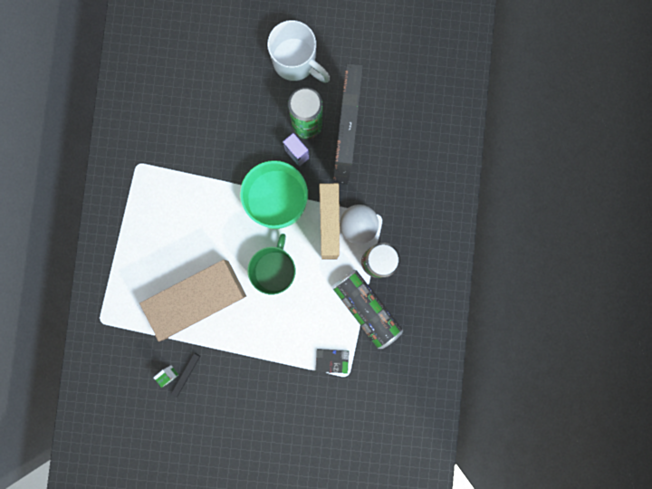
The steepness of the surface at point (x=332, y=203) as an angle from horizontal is 0 degrees.
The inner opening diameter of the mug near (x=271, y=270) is 0.075 m.
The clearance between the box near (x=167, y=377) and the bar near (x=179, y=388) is 0.006 m.
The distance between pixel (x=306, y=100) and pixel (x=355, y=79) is 0.099 m.
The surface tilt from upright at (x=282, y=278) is 90 degrees.
